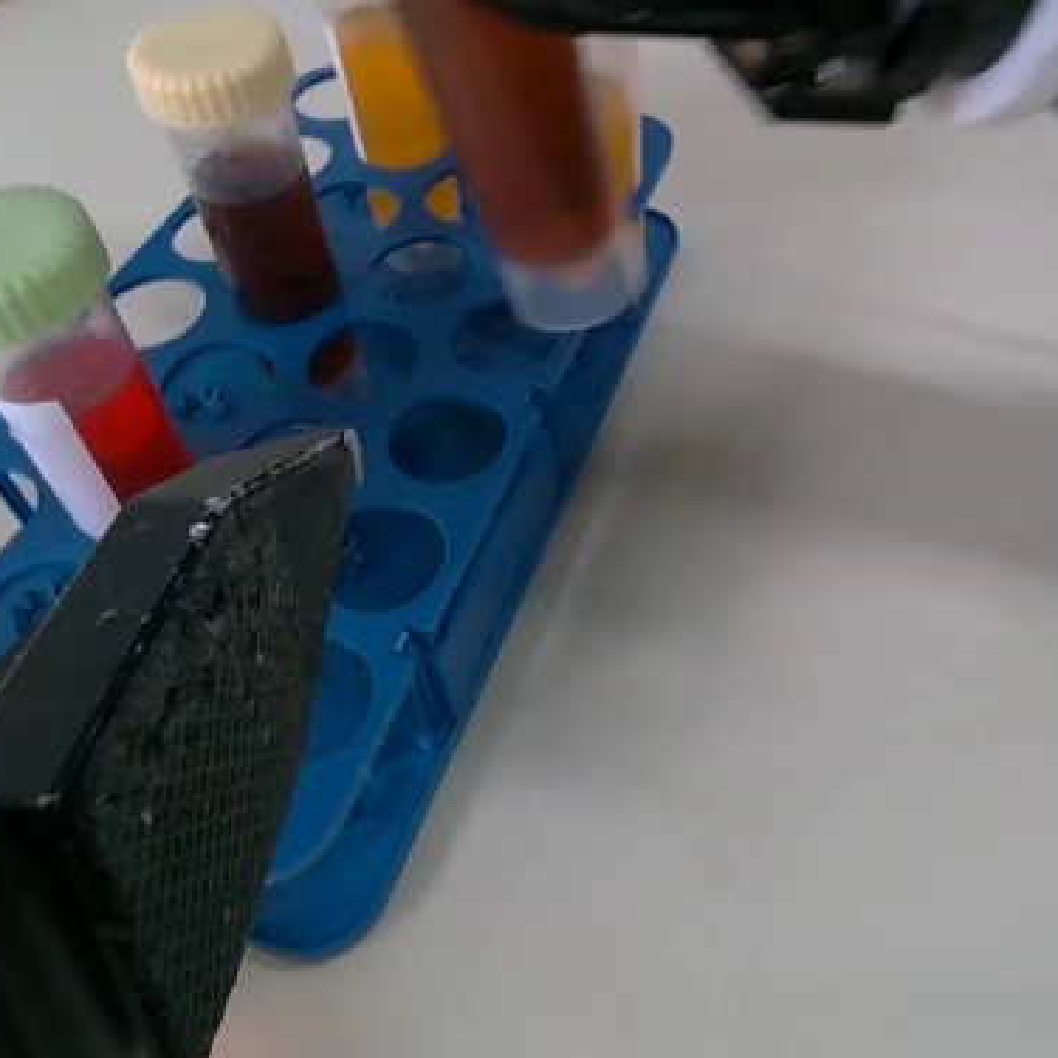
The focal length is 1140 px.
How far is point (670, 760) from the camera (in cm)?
25.5
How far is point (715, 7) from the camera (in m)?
0.182
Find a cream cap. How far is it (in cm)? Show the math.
Pixel: (207, 71)
Edges: (137, 84), (289, 54)
Apparent span = sqrt((289 - 137)^2 + (84 - 54)^2) = 155 px
Real span ≈ 3.3 cm
Distance from the camera = focal length * real span / apparent span = 1140 * 3.3 / 155 = 24.3 cm
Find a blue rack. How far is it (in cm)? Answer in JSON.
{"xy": [478, 413], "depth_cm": 27.3}
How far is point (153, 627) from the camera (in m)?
0.065
